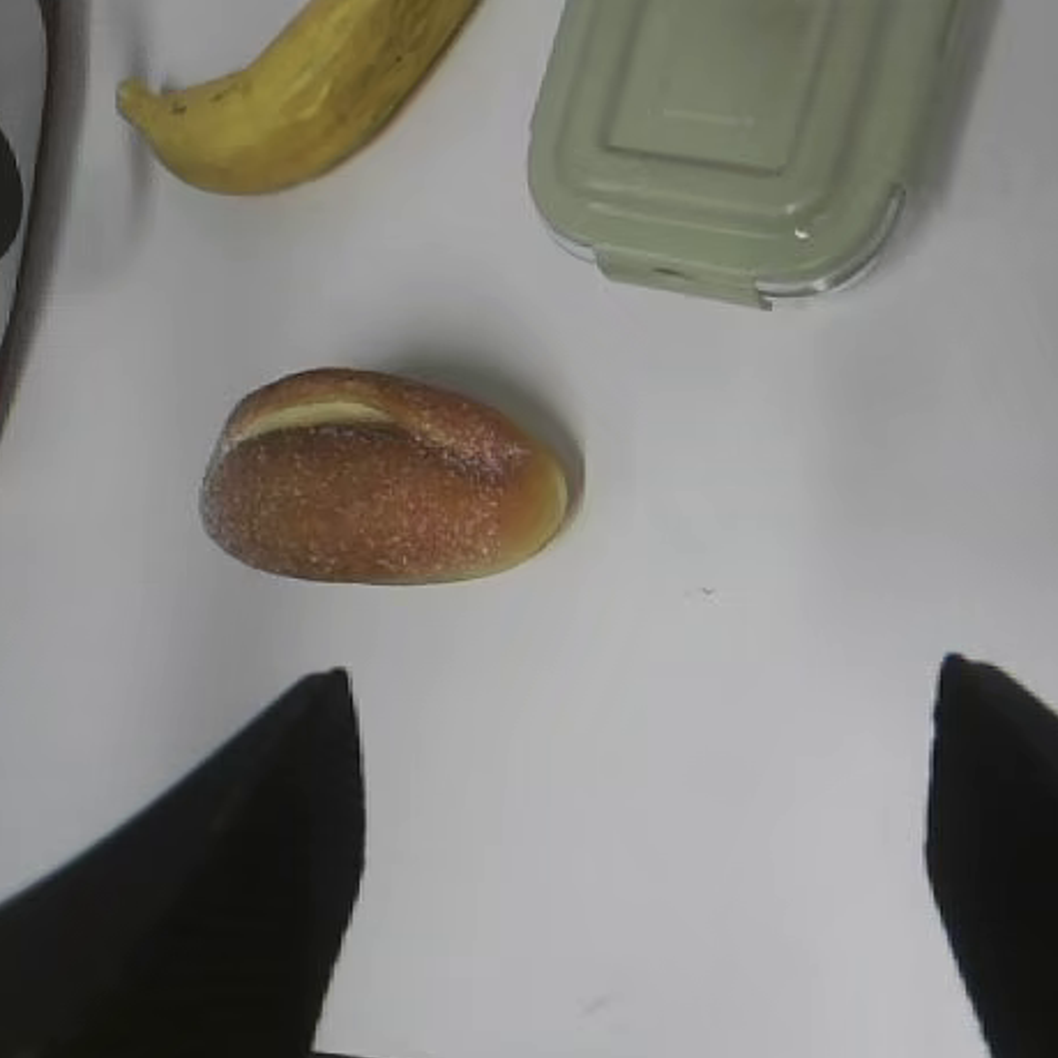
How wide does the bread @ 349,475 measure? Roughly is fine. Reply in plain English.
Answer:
The width of the bread @ 349,475 is 0.06 metres.
